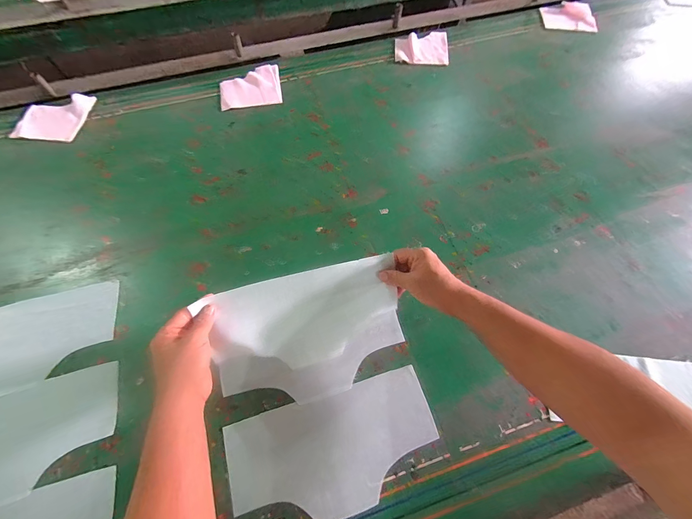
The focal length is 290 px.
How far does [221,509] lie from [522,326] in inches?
19.87

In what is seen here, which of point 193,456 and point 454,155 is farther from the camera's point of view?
point 454,155

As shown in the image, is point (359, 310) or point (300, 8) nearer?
point (359, 310)

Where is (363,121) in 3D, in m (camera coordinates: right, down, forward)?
(0.048, -0.367, 0.775)

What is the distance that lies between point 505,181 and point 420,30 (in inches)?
24.97

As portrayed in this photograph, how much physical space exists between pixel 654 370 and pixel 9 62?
6.811 feet

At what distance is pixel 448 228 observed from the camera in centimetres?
64.2

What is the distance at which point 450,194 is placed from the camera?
2.218 feet

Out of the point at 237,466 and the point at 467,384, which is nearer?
the point at 237,466

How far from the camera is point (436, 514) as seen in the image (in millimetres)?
437

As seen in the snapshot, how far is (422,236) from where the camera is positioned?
2.081ft

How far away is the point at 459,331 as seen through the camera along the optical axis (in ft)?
1.79

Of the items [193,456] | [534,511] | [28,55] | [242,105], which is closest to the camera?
[193,456]

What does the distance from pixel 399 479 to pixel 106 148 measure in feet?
3.23

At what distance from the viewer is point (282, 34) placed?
1355mm

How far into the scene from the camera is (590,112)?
2.673 feet

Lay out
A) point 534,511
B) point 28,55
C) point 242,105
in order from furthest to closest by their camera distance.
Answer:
point 28,55 → point 242,105 → point 534,511

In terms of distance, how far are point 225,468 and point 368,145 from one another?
720 mm

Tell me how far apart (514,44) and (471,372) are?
1095 mm

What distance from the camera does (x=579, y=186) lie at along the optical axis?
688mm

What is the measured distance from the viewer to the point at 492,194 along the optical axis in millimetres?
678

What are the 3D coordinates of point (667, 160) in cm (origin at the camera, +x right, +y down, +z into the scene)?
(79.7, -24.6, 72.3)

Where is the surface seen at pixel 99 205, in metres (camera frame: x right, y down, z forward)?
(-0.565, -0.123, 0.670)
